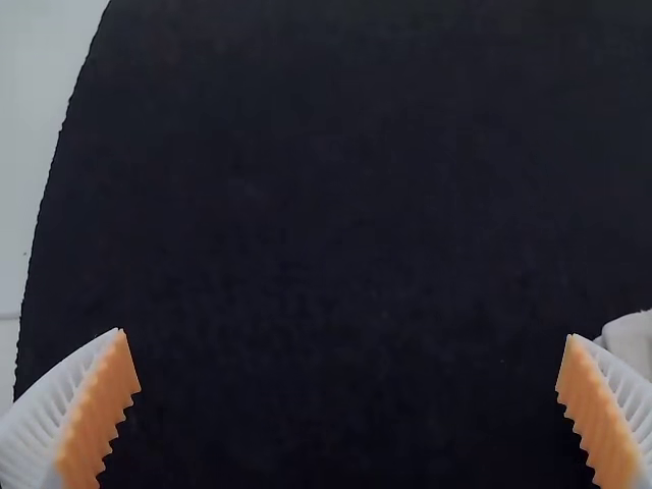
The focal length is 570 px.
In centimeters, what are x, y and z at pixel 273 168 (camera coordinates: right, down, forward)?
(-4.2, -4.6, 29.8)

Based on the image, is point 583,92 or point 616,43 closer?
point 583,92

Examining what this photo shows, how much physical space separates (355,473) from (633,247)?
196 mm

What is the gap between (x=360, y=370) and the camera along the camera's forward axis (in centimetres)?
23.1

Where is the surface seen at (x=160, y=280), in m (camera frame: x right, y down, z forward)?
(-0.090, 0.012, 0.251)

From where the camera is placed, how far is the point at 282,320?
0.243 metres

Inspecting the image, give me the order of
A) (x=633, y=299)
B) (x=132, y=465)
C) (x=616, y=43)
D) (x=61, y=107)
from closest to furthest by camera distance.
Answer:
(x=132, y=465), (x=633, y=299), (x=61, y=107), (x=616, y=43)

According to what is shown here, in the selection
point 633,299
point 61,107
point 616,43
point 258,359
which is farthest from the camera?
point 616,43

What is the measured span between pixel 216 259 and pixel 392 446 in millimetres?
119

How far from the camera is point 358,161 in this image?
30.4 cm

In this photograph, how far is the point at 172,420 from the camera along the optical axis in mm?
211

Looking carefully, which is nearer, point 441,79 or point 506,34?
point 441,79

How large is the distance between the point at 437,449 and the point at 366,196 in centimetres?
13.6

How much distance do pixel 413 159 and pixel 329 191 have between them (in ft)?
0.173

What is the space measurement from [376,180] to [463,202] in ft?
0.155

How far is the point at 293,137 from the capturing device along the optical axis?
0.314m

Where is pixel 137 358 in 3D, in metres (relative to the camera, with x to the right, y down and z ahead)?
(-0.094, 0.045, 0.226)

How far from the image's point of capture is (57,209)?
0.274 m

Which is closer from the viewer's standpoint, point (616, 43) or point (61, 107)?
point (61, 107)

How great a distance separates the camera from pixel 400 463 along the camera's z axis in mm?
207

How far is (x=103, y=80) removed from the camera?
0.347m

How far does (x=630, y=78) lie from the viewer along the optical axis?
39.2 cm

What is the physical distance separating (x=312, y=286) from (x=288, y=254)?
0.070ft
